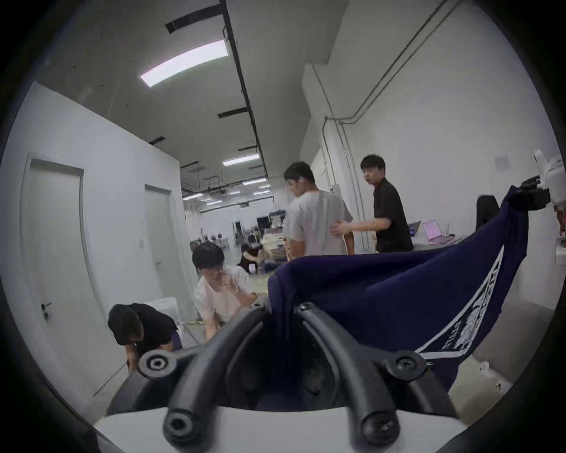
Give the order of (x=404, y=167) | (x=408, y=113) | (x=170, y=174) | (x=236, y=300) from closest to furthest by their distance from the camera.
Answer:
(x=236, y=300) < (x=408, y=113) < (x=404, y=167) < (x=170, y=174)

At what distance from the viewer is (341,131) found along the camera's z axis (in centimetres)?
327.8

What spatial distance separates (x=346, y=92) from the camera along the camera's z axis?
295.7cm

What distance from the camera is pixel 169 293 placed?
2327 mm

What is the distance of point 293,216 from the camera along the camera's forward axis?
1.459m

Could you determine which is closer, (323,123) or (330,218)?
(330,218)

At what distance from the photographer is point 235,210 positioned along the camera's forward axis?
6.195 m

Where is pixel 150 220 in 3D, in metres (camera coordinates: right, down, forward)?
(-2.196, -0.104, 2.214)

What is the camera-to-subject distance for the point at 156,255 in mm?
2248

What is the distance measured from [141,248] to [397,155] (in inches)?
168.64

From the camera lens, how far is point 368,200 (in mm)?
3315

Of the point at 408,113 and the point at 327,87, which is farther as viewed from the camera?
the point at 327,87

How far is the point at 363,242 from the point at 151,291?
13.188 ft

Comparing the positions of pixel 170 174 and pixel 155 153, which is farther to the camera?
pixel 170 174

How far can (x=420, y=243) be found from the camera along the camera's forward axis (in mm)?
1626

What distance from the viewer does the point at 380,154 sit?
2.718m

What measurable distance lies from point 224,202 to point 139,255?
4.961 m

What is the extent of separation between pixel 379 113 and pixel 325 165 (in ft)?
6.914

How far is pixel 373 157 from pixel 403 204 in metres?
1.476

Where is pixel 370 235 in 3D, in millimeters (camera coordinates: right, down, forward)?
(1789, 174, 3169)

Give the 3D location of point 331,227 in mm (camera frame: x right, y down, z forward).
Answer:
(424, 2, 1448)

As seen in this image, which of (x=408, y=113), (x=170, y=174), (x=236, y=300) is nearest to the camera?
(x=236, y=300)

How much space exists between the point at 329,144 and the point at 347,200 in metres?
1.457
